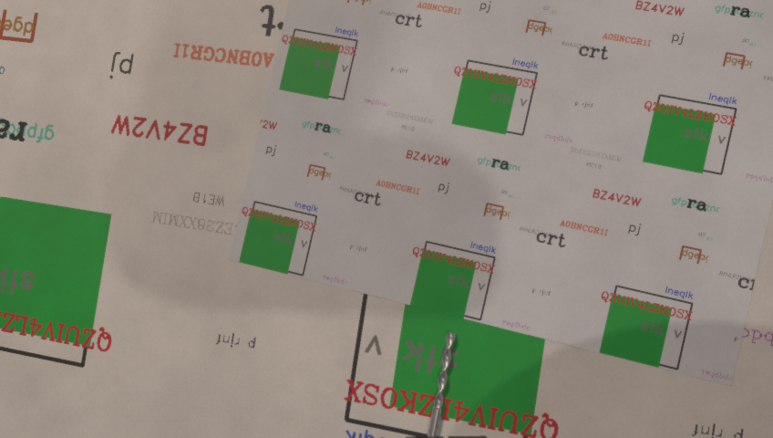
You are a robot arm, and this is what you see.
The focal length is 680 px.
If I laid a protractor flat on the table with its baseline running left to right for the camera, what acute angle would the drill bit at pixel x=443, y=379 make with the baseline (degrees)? 79°
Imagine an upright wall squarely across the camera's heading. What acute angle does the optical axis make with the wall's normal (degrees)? 79°
